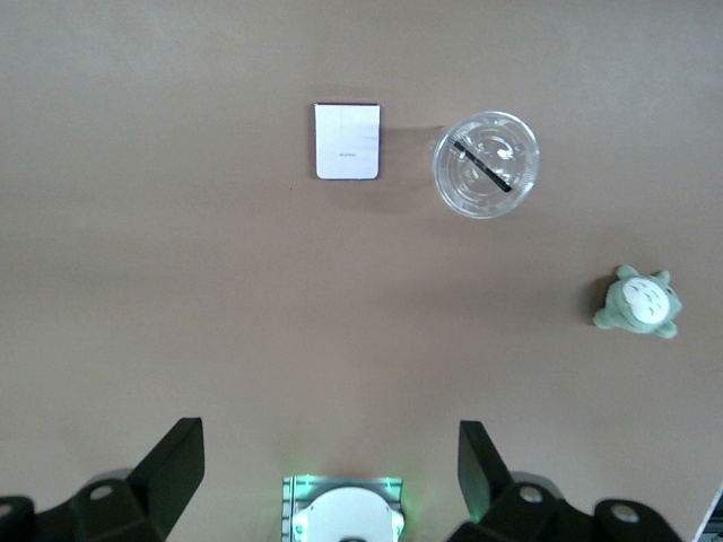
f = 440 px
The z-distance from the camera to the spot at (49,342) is 59.7 centimeters.
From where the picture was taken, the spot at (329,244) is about 57.1 centimeters away.
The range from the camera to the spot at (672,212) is 58.3 centimeters.
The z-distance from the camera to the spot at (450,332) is 62.9 centimeters.
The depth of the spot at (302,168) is 53.4 centimeters.
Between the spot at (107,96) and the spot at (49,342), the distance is 34.6 centimeters.
